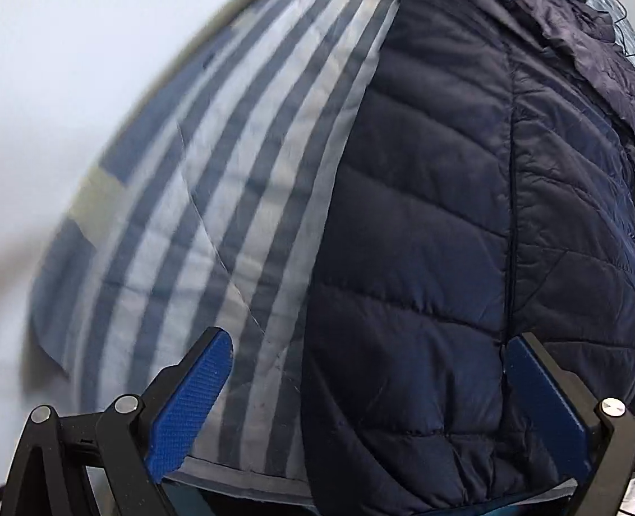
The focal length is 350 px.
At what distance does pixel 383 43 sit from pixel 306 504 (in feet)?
0.943

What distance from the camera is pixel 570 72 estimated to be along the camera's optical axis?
26.0 cm

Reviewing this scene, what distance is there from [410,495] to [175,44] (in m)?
0.269

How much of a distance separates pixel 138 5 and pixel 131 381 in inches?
6.69

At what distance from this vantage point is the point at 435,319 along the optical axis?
15.4cm

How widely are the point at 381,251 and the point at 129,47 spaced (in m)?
0.162

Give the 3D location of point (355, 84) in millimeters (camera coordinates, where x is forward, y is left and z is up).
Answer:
(194, -21, 108)

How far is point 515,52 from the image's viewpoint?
23.1 centimetres

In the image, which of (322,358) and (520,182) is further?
(520,182)

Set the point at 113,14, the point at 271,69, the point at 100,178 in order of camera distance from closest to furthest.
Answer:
1. the point at 113,14
2. the point at 100,178
3. the point at 271,69

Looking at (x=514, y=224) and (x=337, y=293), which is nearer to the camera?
(x=337, y=293)

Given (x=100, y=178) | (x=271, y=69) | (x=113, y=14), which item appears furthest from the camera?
(x=271, y=69)

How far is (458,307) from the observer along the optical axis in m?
0.161

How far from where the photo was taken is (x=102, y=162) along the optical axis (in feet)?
0.487

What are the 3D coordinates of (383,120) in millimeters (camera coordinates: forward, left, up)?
(176, -35, 76)

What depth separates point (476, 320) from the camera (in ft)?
0.534

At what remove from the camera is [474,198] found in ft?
0.589

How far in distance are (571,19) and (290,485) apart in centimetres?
70.1

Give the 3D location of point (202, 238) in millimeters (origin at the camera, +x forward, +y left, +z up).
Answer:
(152, 53, 9)

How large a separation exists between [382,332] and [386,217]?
55mm

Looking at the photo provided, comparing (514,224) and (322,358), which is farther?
(514,224)

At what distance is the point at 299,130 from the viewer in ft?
0.581

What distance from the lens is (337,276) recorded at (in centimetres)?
14.8
